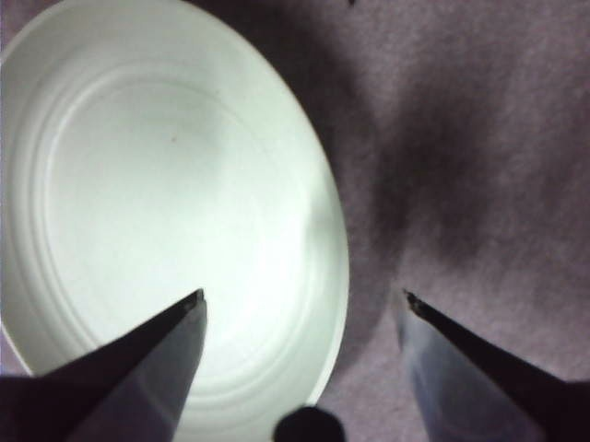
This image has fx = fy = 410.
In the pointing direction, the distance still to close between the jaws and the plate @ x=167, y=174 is 5.8 centimetres.
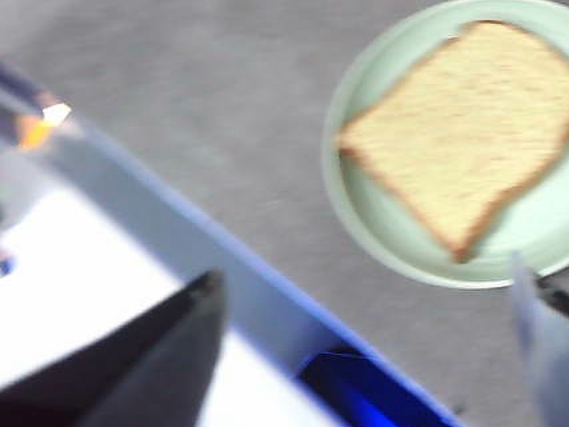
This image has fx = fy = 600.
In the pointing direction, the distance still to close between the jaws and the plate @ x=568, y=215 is 20.2 centimetres.
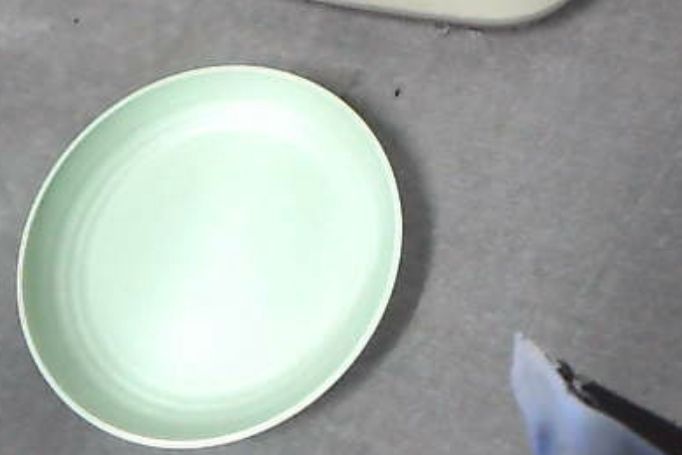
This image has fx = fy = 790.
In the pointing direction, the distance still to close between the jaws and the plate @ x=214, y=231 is 25.8 centimetres.
